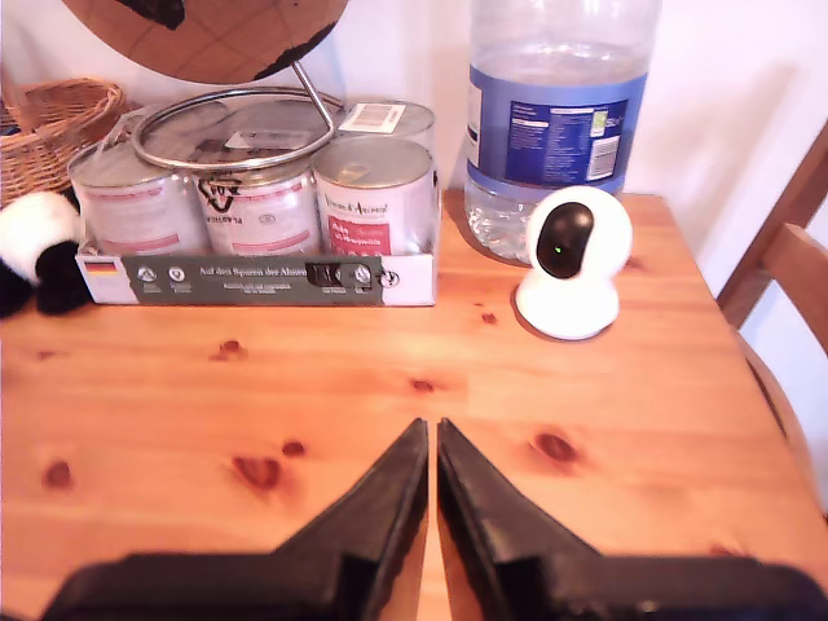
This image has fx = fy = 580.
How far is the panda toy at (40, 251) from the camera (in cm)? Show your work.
Physical span ≈ 11.2 cm
Edge pixels: (37, 193), (45, 313)
Span in the image = √((45 - 37)² + (313 - 193)²) = 120 px
Depth = focal length × physical span / span in the image = 580 × 11.2 / 120 = 54.1 cm
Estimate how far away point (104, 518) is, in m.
0.357
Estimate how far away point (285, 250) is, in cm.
50.3
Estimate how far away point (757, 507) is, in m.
0.360
